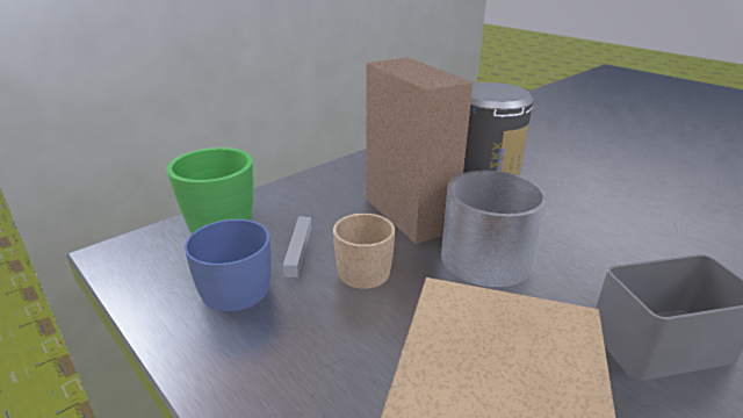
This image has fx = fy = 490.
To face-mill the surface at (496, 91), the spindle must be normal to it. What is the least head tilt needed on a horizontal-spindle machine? 90°.
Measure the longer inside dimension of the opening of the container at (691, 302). 77 millimeters.
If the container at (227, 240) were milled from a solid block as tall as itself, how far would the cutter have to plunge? 42 millimeters.
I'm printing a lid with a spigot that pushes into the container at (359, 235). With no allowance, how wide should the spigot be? 43 millimeters.
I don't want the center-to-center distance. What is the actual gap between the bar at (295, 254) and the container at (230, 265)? 10 millimeters.
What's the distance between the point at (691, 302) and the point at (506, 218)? 146 millimeters.
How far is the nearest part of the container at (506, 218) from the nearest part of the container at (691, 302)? 60 millimeters.
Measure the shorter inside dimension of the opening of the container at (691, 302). 49 millimeters.
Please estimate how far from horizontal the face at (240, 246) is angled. 85°.
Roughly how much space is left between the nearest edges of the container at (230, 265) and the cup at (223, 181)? 36 millimeters.
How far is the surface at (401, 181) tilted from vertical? 0°.
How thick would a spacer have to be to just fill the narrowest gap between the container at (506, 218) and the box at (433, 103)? 8 millimeters.
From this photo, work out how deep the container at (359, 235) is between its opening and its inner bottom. 38 millimeters.
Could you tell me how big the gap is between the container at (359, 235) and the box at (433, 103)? 37 millimeters.
